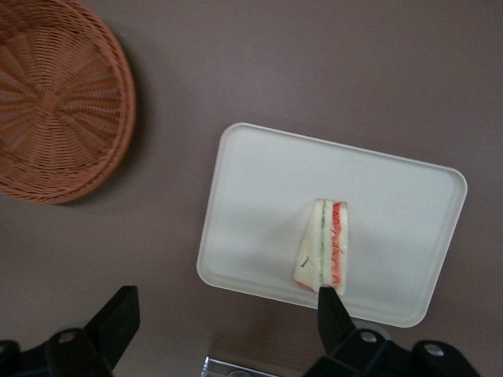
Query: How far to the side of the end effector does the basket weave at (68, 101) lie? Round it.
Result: Left by 26 centimetres
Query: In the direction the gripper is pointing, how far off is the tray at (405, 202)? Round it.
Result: 30 centimetres
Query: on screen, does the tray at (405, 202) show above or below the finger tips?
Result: Above
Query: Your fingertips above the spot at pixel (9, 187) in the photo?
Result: No
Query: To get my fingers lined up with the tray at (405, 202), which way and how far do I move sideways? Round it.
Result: Right by 25 centimetres
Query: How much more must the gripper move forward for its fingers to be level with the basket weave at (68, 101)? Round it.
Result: 32 centimetres
